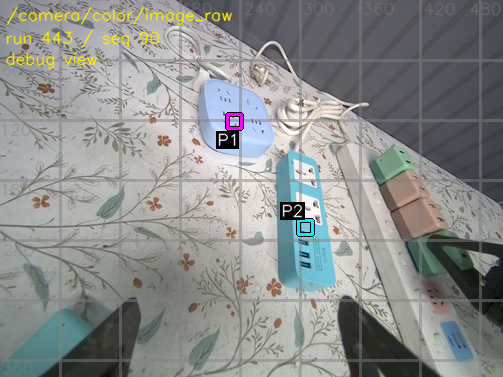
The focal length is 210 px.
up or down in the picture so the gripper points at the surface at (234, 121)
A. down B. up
B

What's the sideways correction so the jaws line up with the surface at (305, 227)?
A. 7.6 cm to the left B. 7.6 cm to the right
B

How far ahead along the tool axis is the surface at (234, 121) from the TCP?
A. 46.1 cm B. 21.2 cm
B

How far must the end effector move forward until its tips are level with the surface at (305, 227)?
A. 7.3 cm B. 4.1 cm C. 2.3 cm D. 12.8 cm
D

